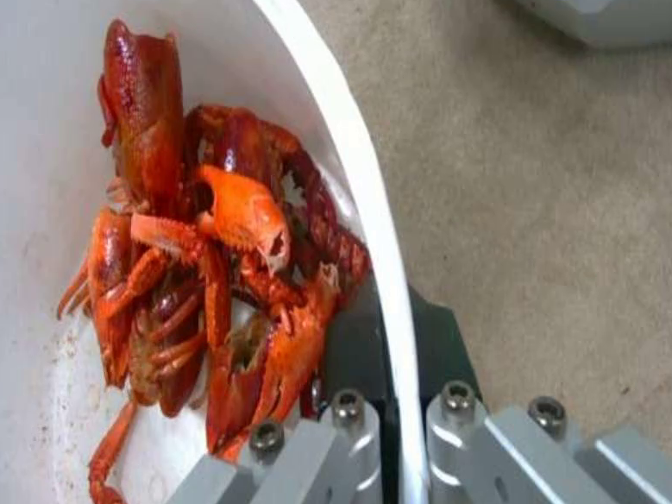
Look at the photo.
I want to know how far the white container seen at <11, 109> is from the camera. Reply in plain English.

The distance between the lens and the white container seen at <11, 109> is 17.6 cm.

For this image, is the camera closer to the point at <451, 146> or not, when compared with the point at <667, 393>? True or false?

false

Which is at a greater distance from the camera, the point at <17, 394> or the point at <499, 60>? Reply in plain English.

Seen from the camera, of the point at <17, 394> and the point at <499, 60> the further one is the point at <499, 60>.

